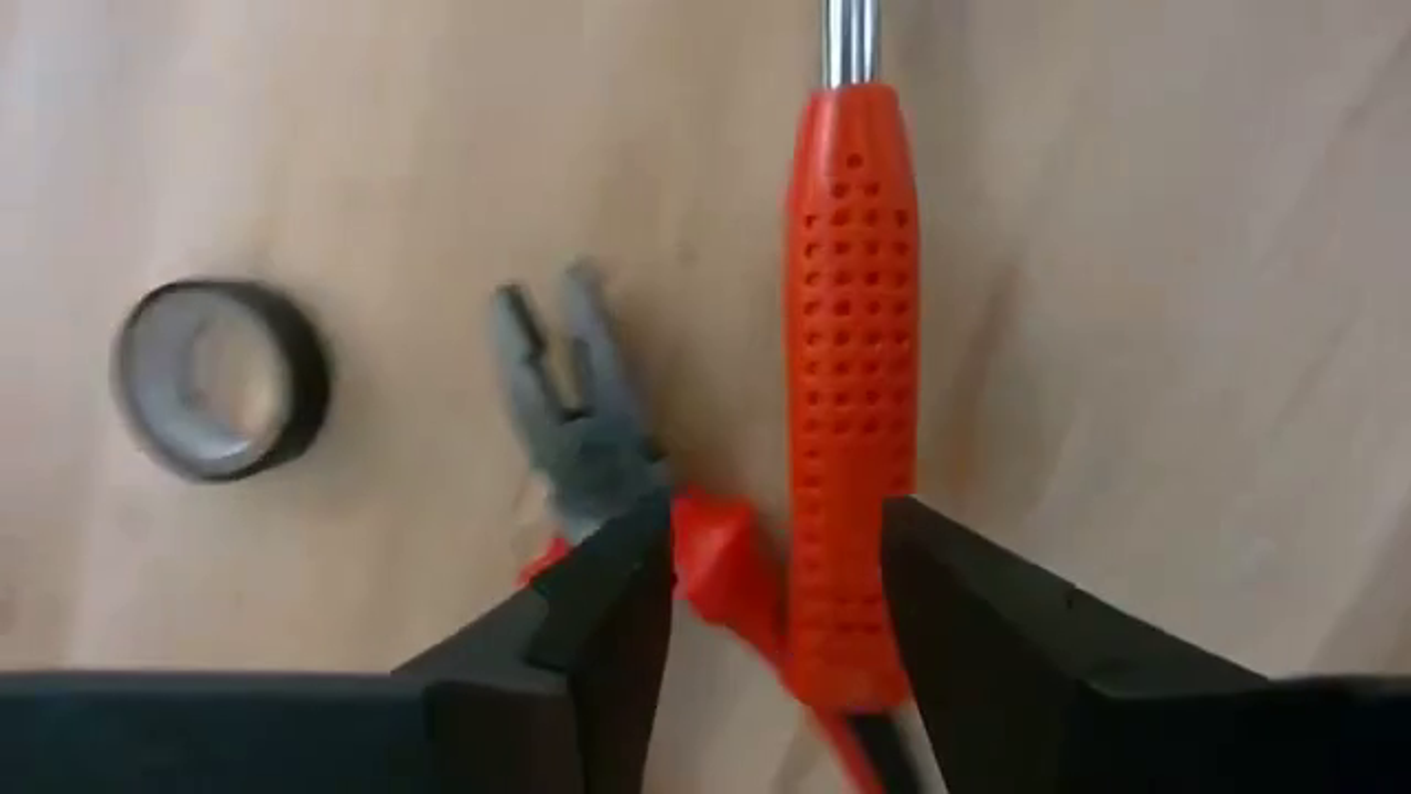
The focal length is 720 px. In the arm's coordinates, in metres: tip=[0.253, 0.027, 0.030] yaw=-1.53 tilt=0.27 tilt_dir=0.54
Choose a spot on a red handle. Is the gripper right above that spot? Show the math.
Red handle: at (849, 420)
Spot straight below the gripper: (782, 502)
Gap right in the image ≈ 0.012 m
Gap up in the image ≈ 0.016 m
Image right, in the arm's axes = (cos(yaw), sin(yaw)) = (cos(-1.53), sin(-1.53)) = (0.041, -0.999)
Image up, in the arm's axes = (-sin(yaw), cos(yaw)) = (0.999, 0.041)
Move = gap right × image right + gap up × image up = 0.012 × (0.041, -0.999) + 0.016 × (0.999, 0.041) = (0.016, -0.011) m
Target = tip + move = (0.253, 0.027) + (0.016, -0.011) = (0.269, 0.016) m
Length of the move = √(0.016² + (-0.011)²) = 0.019 m
Lined up (within 0.02 m)? 0.019 < 0.02, so yes
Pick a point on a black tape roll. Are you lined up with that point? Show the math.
Black tape roll: at (223, 382)
Spot straight below the gripper: (782, 502)
Gap right in the image ≈ -0.122 m
Gap up in the image ≈ 0.019 m
Image right, in the arm's axes = (cos(yaw), sin(yaw)) = (cos(-1.53), sin(-1.53)) = (0.041, -0.999)
Image up, in the arm's axes = (-sin(yaw), cos(yaw)) = (0.999, 0.041)
Move = gap right × image right + gap up × image up = -0.122 × (0.041, -0.999) + 0.019 × (0.999, 0.041) = (0.014, 0.123) m
Target = tip + move = (0.253, 0.027) + (0.014, 0.123) = (0.267, 0.150) m
Length of the move = √(0.014² + 0.123²) = 0.124 m
Lined up (within 0.02 m)? 0.124 ≥ 0.02, so no
